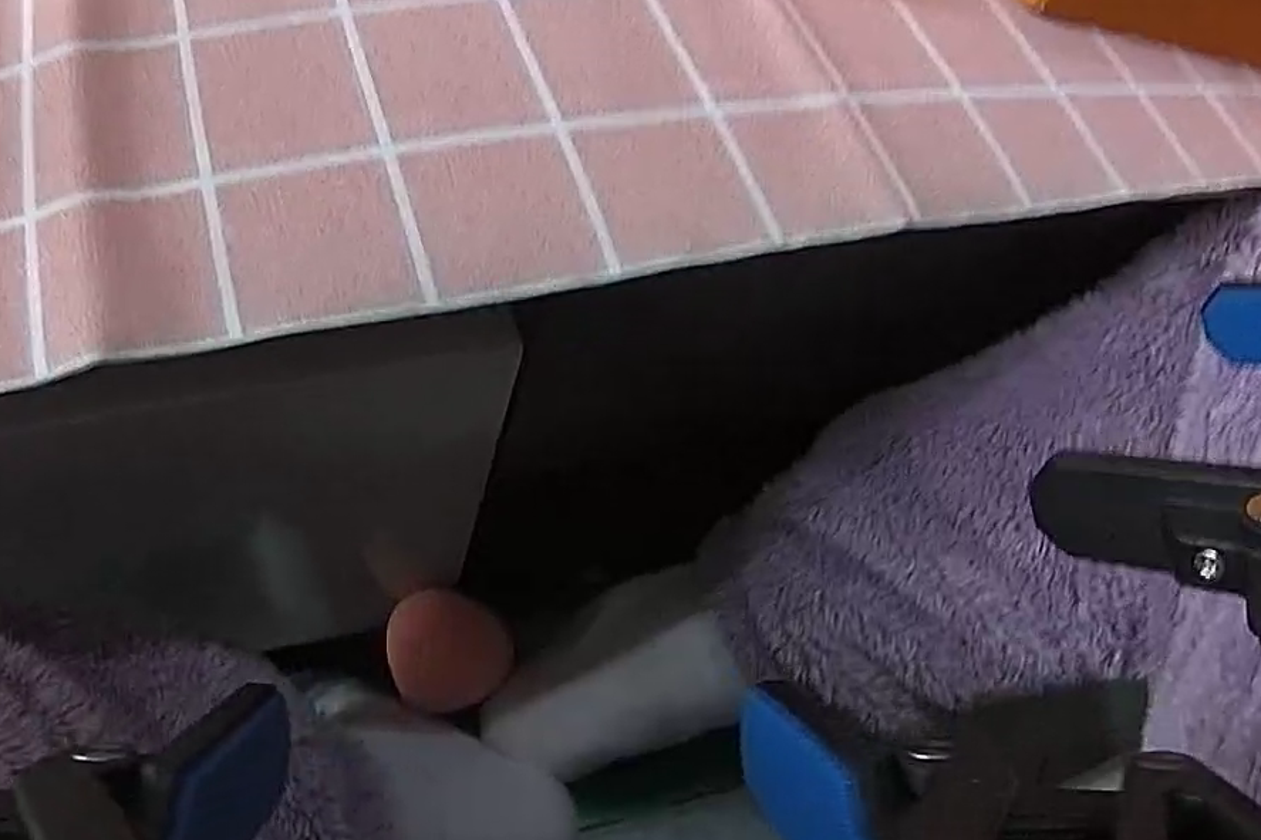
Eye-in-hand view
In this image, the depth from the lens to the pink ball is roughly 432 millimeters.
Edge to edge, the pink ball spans 52 millimeters.
